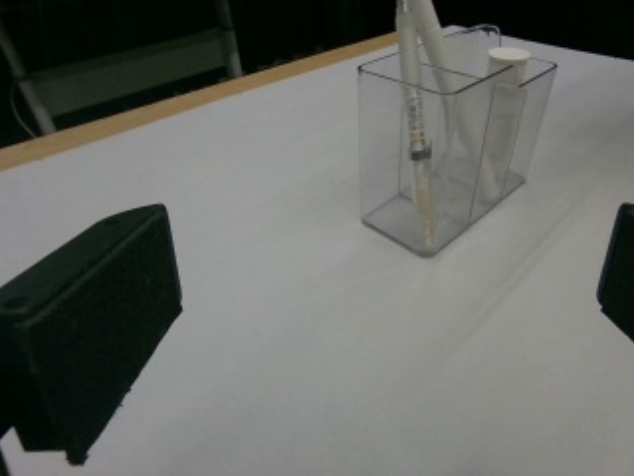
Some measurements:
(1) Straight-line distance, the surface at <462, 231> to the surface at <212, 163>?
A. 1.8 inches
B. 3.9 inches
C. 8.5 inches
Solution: C
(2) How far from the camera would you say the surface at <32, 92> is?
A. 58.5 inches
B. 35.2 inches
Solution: A
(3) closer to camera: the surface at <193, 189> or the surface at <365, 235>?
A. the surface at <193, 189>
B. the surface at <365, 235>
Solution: B
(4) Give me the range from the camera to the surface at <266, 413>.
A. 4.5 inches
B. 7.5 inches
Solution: B
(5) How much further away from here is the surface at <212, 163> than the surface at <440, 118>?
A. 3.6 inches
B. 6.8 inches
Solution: B
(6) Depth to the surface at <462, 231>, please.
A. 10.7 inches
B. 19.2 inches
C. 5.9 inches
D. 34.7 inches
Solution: A
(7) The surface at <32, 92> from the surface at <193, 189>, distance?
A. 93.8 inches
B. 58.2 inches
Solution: B
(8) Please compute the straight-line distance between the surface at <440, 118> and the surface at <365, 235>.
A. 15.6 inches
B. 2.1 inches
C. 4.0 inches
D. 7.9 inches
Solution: C
